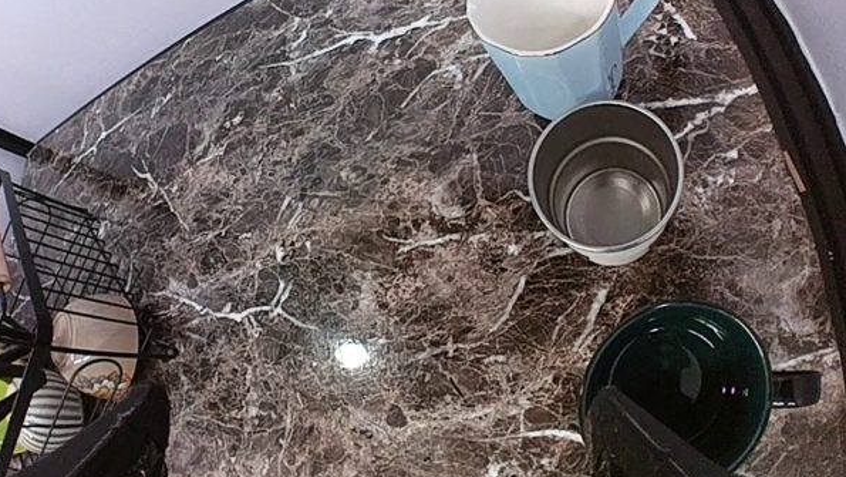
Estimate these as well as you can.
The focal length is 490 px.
**alignment move for the light blue cup?
(a) 9 cm to the left; 6 cm up (b) 9 cm to the right; 6 cm down (c) 9 cm to the left; 6 cm down (d) 9 cm to the right; 6 cm up**
d

**Are my fingertips within 60 cm of the glossy mug at <690, 362>?
(a) No (b) Yes**
b

**how much further forward from the fingertips to the light blue cup
(a) 21 cm (b) 41 cm**
a

